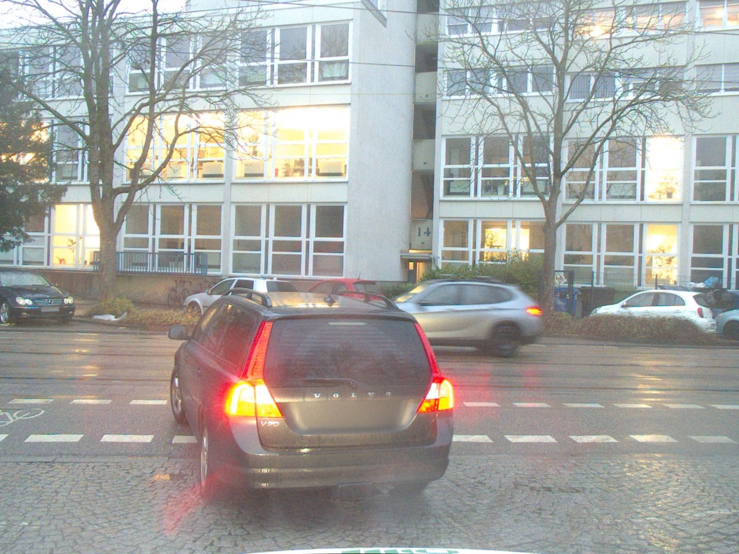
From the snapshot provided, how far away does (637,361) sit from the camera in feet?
50.0

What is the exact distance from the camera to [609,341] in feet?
67.5

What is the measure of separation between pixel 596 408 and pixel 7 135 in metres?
22.9

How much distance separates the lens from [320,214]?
36759 mm

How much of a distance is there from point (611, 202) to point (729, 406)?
25.6 meters

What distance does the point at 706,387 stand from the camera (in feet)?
38.8

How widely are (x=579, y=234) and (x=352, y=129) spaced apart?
53.0 ft

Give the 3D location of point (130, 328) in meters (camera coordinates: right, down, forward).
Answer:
(-6.31, 1.29, 19.60)

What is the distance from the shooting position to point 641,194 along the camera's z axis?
112 feet

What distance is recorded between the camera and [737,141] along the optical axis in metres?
32.7

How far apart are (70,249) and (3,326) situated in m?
15.7

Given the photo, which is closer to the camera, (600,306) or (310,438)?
(310,438)

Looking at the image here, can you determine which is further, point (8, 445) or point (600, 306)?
point (600, 306)

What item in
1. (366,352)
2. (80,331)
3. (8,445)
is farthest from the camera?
(80,331)

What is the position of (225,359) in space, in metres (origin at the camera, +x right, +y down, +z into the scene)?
(-0.94, 0.51, 4.87)

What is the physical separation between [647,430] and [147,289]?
2508 centimetres

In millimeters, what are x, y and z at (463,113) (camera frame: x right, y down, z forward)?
(4377, -7305, 34924)

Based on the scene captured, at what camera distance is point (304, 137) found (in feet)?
98.2

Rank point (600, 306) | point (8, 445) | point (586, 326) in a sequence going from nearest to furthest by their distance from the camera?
point (8, 445)
point (586, 326)
point (600, 306)

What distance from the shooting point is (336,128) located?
110 feet

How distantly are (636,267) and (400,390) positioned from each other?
103ft

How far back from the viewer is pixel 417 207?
4037cm

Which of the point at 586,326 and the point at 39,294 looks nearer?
the point at 39,294
